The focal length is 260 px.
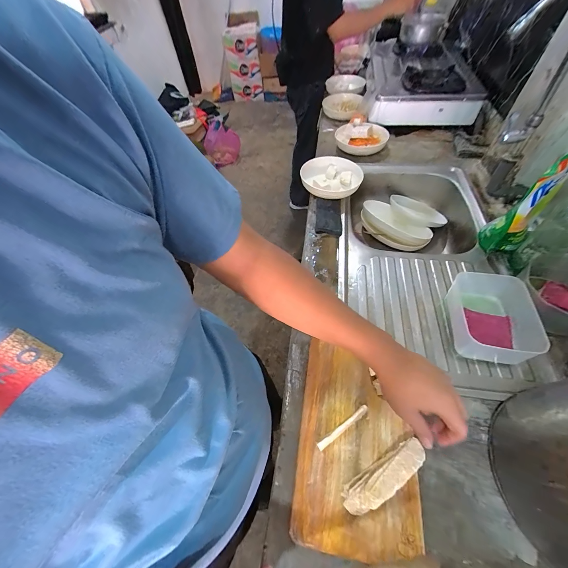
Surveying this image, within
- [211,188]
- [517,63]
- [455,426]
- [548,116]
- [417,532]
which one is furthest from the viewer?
[517,63]

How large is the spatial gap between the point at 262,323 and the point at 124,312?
1321 millimetres

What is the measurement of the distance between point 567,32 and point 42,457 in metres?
1.074

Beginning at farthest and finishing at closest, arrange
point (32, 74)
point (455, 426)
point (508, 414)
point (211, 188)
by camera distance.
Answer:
point (508, 414)
point (455, 426)
point (211, 188)
point (32, 74)

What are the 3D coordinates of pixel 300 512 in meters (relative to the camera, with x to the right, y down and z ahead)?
(0.024, 0.331, 0.371)

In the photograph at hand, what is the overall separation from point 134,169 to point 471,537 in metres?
0.588

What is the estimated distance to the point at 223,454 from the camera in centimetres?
25.3

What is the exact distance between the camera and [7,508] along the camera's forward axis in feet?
0.450

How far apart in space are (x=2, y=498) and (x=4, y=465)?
0.019 m

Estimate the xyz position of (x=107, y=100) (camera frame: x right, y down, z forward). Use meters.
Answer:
(-0.111, -0.116, 0.162)

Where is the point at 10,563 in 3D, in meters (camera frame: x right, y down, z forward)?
(-0.150, 0.153, 0.141)

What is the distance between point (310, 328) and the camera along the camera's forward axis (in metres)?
0.346

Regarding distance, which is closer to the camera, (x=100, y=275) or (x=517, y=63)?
(x=100, y=275)

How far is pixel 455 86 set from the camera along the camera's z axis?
912 mm

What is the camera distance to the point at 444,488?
387 millimetres

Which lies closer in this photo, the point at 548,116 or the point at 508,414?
the point at 508,414

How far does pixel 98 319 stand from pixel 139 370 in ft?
0.166

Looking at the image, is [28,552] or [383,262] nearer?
[28,552]

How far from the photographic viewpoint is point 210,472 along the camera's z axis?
9.51 inches

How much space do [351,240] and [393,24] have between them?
1361mm

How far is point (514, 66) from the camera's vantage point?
0.787m

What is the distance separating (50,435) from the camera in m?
0.148

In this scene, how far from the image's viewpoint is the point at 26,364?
132 mm
